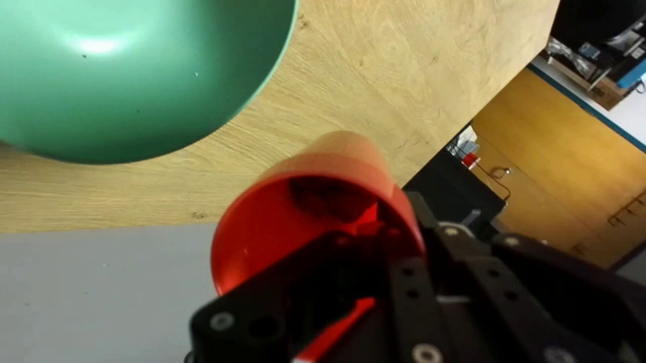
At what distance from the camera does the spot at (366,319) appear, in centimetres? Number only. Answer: 8.9
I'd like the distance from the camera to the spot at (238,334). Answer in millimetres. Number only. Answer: 83
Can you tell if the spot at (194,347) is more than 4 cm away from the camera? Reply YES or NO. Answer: YES.
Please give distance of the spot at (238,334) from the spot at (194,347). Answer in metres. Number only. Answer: 0.009
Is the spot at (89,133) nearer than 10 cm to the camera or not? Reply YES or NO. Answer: NO.
